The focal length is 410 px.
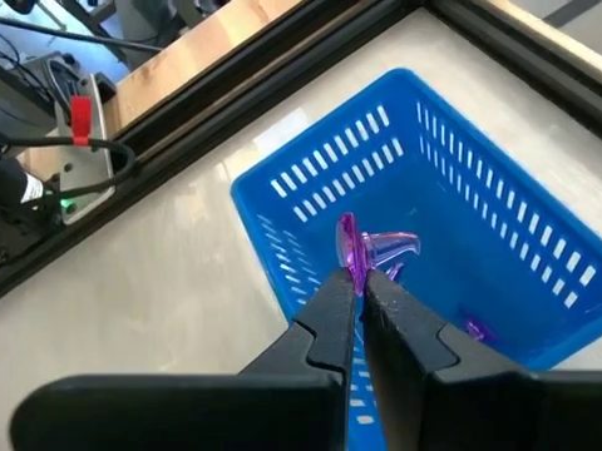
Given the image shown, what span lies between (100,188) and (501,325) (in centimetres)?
29.2

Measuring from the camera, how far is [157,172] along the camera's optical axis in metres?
0.33

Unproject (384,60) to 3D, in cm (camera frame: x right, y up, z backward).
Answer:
(6.3, 12.3, -30.0)

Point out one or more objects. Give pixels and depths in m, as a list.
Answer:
- blue basket [529,251]: 0.177 m

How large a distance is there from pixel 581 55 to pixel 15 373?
43.3 centimetres

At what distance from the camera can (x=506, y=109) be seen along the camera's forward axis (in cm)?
23.8

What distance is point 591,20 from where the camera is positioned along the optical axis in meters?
1.21

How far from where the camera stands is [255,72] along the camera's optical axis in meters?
0.34

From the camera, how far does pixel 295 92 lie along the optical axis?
322 millimetres

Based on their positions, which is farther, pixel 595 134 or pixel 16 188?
pixel 16 188

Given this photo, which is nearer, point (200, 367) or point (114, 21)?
point (200, 367)

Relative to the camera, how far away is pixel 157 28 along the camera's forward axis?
88.98 inches

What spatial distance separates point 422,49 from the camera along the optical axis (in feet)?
0.95

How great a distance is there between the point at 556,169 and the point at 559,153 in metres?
0.01

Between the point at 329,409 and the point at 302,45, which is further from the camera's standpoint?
the point at 302,45

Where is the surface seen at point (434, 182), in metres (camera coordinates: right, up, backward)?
(0.077, 0.025, -0.230)

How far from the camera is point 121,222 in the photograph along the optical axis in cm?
34.0

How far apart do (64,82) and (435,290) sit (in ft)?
1.35
